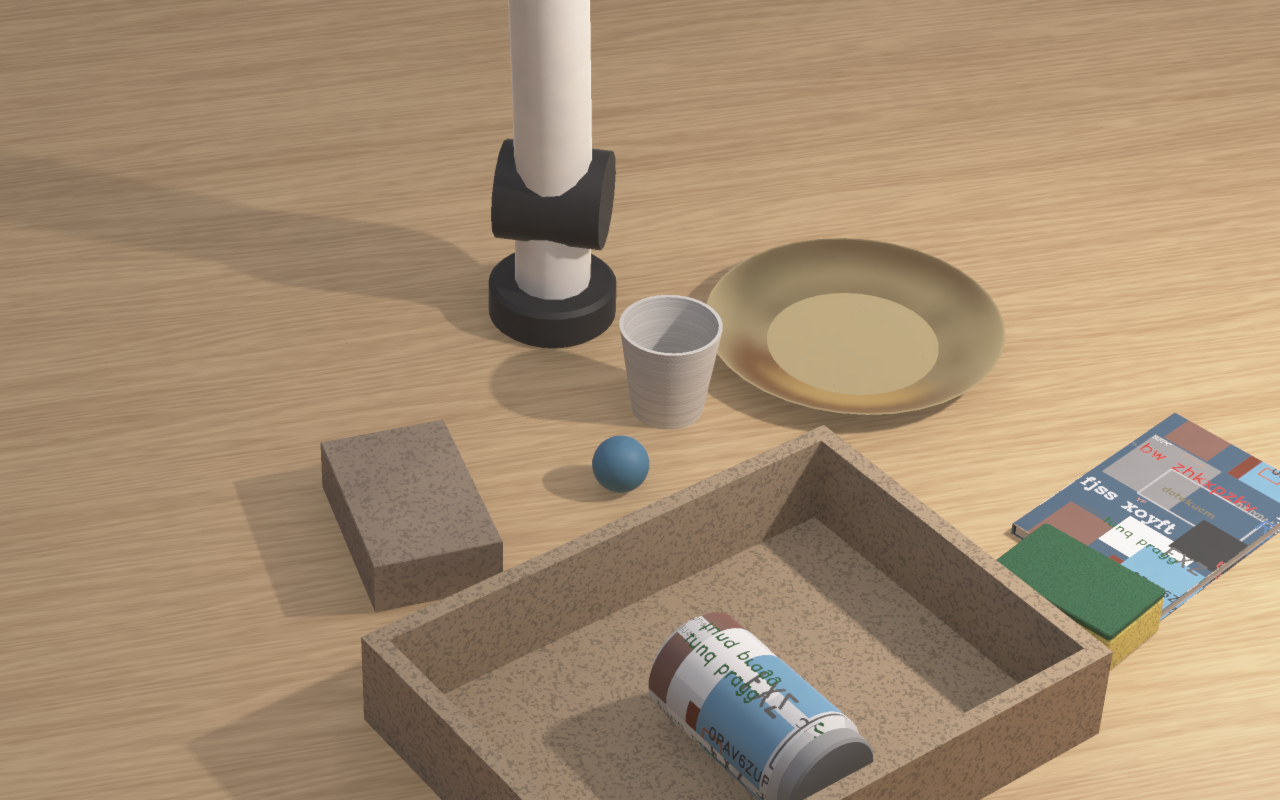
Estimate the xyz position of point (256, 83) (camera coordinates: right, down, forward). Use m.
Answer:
(-0.345, -0.285, 2.633)

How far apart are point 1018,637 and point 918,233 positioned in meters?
0.555

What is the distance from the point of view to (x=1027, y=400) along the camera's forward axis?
90.26 inches

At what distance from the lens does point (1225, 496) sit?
218.7cm

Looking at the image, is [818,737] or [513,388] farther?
[513,388]

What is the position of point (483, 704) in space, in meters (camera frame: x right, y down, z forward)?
(-0.107, 0.207, 1.996)

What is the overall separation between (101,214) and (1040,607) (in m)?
0.915

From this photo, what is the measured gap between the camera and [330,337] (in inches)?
91.74

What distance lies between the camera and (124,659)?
2025 millimetres

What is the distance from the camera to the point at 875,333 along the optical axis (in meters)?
2.351

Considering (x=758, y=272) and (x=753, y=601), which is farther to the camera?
(x=758, y=272)

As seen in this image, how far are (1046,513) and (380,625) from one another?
0.500m

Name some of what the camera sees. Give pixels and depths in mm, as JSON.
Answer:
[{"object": "ball", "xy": [620, 464], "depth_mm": 2158}, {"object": "plate", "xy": [856, 326], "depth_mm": 2357}]

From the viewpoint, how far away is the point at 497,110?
8.560 feet

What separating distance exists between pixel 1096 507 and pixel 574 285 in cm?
45.1

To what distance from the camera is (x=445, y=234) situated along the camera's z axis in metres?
2.451

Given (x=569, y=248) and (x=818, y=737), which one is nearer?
(x=818, y=737)

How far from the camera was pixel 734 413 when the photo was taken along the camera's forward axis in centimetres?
226.8
